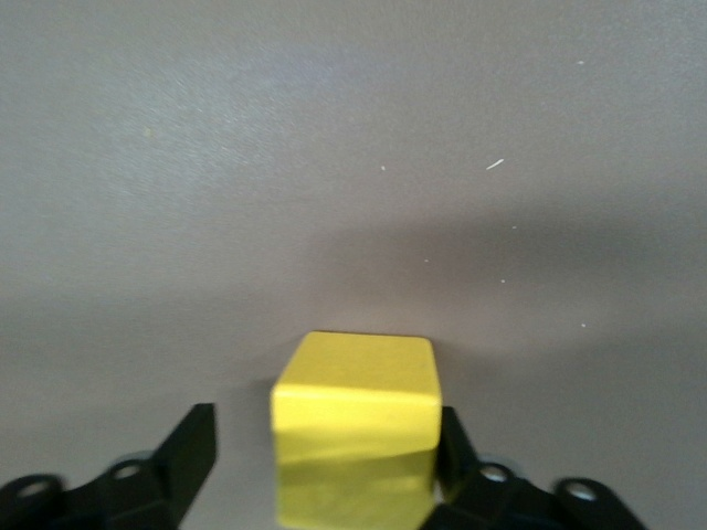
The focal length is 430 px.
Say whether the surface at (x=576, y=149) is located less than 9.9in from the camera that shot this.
yes
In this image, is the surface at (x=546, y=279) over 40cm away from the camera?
no
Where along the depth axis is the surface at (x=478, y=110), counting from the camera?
15.0cm
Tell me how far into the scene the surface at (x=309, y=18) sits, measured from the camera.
15.1cm
